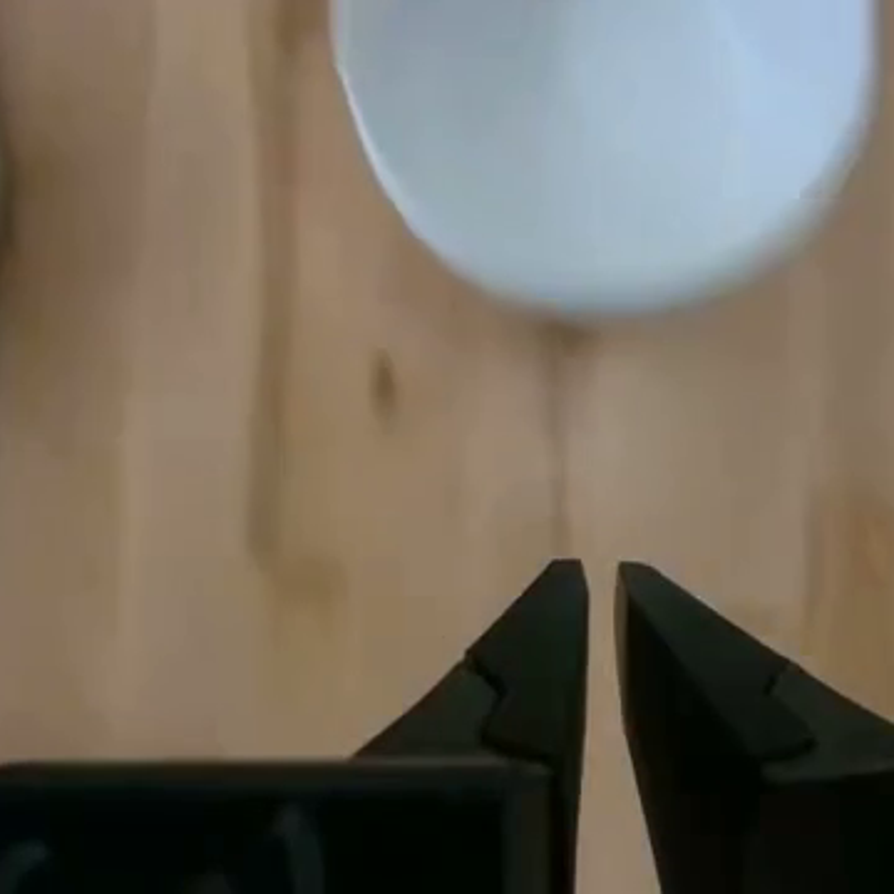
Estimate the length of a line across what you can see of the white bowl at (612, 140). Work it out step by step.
True size ≈ 15.7 cm
Edges: (368, 156), (853, 156)
Size in the image = 853 - 368 = 485 px
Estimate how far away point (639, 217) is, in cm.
31.7
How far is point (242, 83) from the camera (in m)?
0.305
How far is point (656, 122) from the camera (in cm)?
31.5
